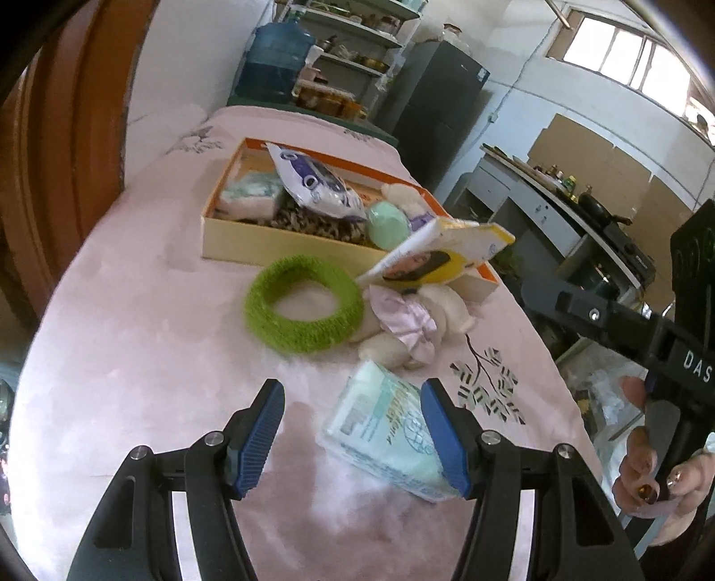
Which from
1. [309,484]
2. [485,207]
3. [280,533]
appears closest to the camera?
[280,533]

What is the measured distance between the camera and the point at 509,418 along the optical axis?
0.624 ft

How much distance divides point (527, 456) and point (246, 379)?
131 millimetres

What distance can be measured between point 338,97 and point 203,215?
1.184 metres

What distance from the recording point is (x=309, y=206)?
7.44 inches

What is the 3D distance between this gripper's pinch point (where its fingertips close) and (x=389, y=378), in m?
0.020

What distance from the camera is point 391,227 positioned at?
250 millimetres

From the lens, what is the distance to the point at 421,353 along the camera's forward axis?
0.170 meters

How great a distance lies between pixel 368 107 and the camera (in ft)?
6.115

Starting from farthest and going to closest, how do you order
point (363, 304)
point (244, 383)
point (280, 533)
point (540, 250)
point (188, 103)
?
1. point (540, 250)
2. point (188, 103)
3. point (363, 304)
4. point (244, 383)
5. point (280, 533)

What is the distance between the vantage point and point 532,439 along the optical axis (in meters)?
0.183

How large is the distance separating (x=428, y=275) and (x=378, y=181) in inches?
10.07

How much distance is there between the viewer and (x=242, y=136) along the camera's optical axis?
40.1 centimetres

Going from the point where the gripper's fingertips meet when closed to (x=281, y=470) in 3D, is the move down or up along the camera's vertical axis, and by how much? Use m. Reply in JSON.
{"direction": "down", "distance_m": 0.038}

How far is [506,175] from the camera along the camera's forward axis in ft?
3.993

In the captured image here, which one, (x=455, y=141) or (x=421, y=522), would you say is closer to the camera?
(x=421, y=522)

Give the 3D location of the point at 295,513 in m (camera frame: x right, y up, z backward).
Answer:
(-0.026, -0.090, -0.096)

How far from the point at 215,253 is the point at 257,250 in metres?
0.032

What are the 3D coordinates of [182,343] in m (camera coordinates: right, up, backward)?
(-0.094, -0.017, -0.129)

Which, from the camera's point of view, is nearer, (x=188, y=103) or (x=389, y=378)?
(x=389, y=378)

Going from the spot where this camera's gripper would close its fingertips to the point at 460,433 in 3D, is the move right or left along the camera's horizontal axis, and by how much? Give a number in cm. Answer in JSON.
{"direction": "right", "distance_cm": 3.4}

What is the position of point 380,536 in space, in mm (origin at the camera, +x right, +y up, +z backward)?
(12, -108, -100)

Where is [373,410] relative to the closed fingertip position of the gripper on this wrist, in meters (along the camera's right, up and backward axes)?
(0.009, -0.011, 0.009)

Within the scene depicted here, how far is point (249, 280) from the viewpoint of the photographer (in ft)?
0.592

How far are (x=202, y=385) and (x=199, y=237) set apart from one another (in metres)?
0.128

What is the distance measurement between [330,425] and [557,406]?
0.273 metres

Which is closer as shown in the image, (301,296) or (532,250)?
(301,296)
